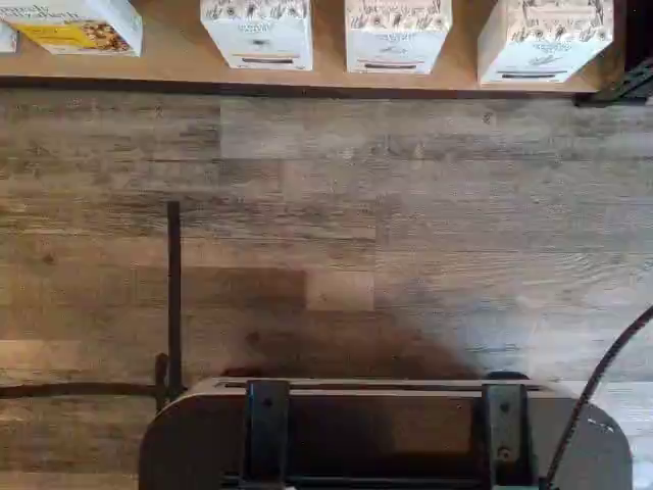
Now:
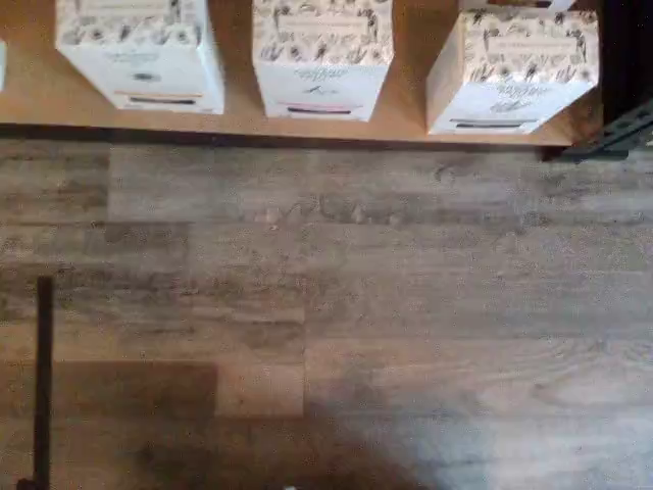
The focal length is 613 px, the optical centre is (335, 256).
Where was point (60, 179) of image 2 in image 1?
[183, 125]
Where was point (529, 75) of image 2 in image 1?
[558, 35]
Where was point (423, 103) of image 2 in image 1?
[475, 59]
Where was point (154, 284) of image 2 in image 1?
[257, 208]
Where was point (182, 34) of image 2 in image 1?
[293, 9]
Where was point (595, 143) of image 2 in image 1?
[617, 90]
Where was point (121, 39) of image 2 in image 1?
[248, 14]
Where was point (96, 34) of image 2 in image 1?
[229, 11]
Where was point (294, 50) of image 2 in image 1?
[377, 19]
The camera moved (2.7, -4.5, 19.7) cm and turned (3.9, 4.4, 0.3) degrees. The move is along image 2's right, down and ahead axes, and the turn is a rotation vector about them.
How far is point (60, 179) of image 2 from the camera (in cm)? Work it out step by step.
Match in image 1: (183, 125)
Lens distortion: small
With the camera's turn undone = (183, 125) rotated by (-3.9, -4.4, -0.3) degrees = (134, 167)
Shift in x = 134 - 60 = 74 px
Pixels from centre = 134 - 335 = -201 px
Depth = (focal length * move right - pixels from centre * move ahead) / shift = (613 * 2.7 - (-201) * 19.7) / 74 = (1655.1 - (-3959.7)) / 74 = 5614.8 / 74 = 75.9 cm
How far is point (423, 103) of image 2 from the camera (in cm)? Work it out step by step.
Match in image 1: (475, 59)
Lens distortion: small
With the camera's turn undone = (475, 59) rotated by (-3.9, -4.4, -0.3) degrees = (423, 106)
Shift in y = 106 - 103 = 3 px, too small to triangulate
Estimated depth ≈ 72.7 cm
